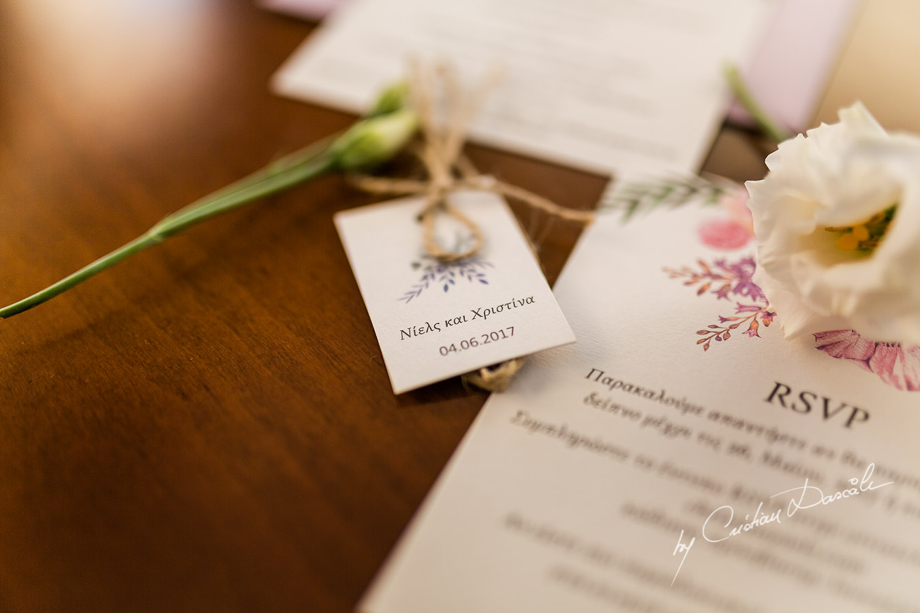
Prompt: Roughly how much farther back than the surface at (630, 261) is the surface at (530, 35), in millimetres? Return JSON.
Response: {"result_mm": 59}

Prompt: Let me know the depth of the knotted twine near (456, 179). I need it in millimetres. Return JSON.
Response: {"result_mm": 182}

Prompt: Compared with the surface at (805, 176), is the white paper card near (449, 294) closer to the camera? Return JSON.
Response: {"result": false}

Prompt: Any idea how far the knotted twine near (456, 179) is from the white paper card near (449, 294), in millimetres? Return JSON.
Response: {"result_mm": 45}

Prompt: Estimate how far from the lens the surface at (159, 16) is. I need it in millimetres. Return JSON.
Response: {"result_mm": 229}

